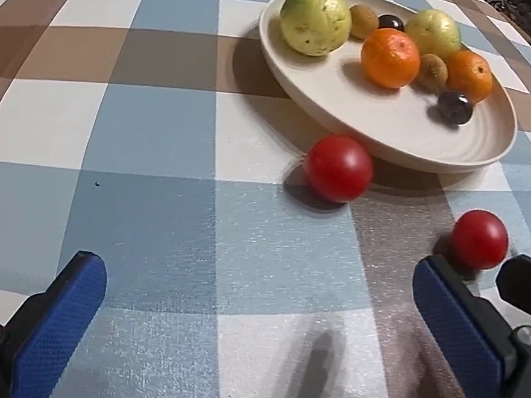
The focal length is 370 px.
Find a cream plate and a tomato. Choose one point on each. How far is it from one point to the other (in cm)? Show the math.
Cream plate: pixel (401, 128), depth ≈ 22.3 cm
Tomato: pixel (337, 166), depth ≈ 16.1 cm
Gap across the image ≈ 5.9 cm
Depth gap = 22.3 - 16.1 = 6.2 cm
Straight-line distance = √(gap across the image² + depth gap²) = √(5.9² + 6.2²) = 8.6 cm
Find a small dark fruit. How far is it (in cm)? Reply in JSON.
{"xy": [455, 106], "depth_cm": 22.3}
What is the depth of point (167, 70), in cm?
22.2
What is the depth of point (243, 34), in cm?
26.6
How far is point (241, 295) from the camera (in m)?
0.139
